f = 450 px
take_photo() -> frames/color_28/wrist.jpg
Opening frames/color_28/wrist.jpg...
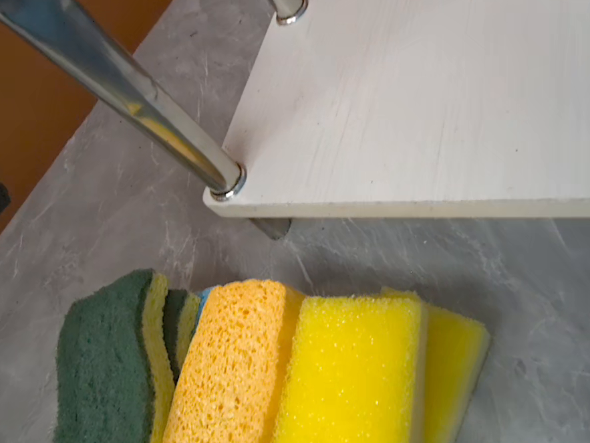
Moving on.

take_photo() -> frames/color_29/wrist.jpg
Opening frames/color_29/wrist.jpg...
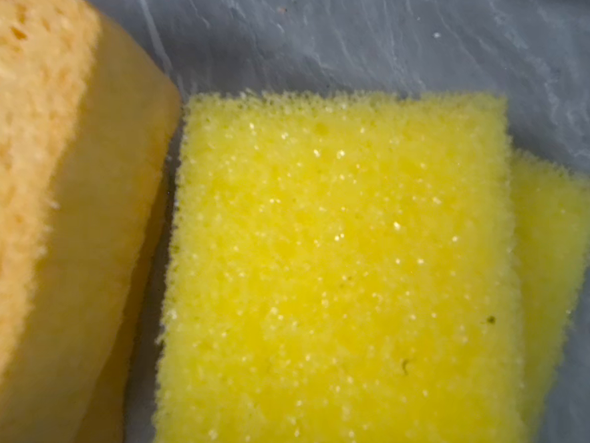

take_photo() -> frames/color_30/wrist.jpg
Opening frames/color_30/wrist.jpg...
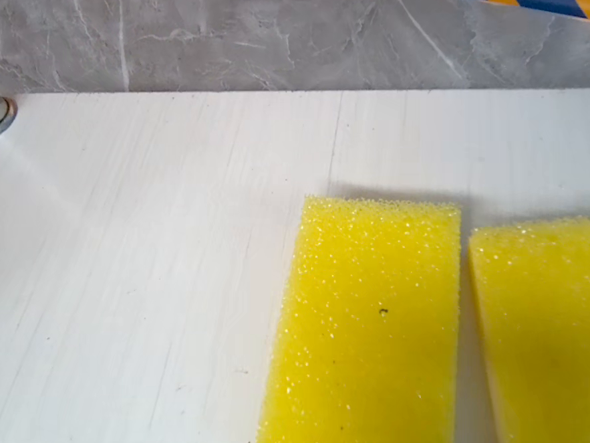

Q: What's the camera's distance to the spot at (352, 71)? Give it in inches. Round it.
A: 14
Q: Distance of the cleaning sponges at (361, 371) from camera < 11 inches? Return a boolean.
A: True
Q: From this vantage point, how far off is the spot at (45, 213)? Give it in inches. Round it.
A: 10
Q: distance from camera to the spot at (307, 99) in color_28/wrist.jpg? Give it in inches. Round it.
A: 13
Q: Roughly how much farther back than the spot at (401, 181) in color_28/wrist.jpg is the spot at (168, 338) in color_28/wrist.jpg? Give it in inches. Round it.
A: 2
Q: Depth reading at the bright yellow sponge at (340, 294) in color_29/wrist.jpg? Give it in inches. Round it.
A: 3
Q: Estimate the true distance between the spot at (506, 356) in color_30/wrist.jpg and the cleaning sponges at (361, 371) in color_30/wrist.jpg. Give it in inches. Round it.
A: 2
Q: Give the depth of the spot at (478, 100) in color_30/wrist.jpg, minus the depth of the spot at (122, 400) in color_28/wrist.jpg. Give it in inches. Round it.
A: -2
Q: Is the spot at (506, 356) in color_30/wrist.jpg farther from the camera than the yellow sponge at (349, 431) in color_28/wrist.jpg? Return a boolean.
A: False
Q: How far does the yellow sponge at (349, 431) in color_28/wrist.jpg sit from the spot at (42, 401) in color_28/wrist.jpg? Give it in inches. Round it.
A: 13
